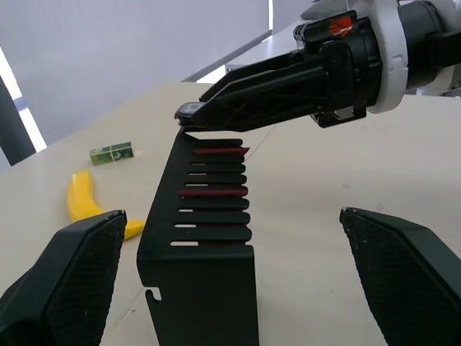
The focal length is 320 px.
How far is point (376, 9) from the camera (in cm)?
15.7
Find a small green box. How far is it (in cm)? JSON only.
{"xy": [111, 151], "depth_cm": 53.8}
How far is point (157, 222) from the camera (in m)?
0.138
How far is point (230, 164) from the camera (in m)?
0.164
